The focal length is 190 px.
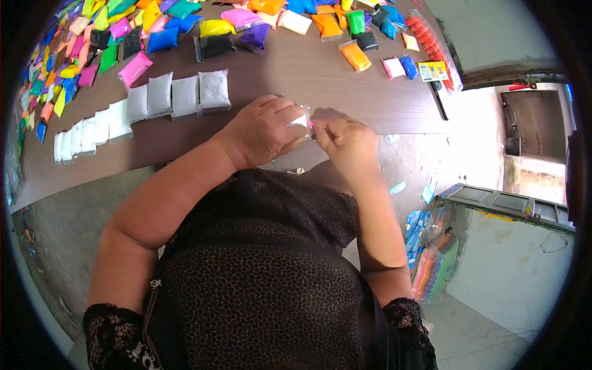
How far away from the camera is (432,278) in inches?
48.57

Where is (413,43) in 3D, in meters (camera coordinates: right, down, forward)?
(0.339, -0.383, 0.352)

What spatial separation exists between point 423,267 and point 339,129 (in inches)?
72.83

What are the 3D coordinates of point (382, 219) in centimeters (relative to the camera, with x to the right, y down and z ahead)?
(14.1, 6.4, 27.1)

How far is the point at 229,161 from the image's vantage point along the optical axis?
0.808ft

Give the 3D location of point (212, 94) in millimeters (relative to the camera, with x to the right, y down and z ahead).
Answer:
(-121, -126, 246)

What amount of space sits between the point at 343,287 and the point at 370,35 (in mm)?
476

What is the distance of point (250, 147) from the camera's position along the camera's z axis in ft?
0.81

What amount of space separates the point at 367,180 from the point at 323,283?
15.3 cm

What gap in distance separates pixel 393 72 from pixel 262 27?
299 mm

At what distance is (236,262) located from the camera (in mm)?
179

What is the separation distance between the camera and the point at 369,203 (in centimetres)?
26.7

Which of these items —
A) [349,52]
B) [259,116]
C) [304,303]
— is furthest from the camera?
[349,52]

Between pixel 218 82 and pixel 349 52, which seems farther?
pixel 349 52

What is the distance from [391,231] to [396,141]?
1.10 m

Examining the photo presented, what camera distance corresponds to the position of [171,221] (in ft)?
0.68

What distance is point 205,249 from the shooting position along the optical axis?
0.18 meters

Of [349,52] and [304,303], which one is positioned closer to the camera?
[304,303]

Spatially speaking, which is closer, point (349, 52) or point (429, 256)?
point (349, 52)

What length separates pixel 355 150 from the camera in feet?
0.81

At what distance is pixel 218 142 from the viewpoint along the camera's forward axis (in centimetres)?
23.7

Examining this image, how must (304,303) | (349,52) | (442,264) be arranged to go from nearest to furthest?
(304,303), (349,52), (442,264)

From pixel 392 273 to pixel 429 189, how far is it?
146.1 centimetres
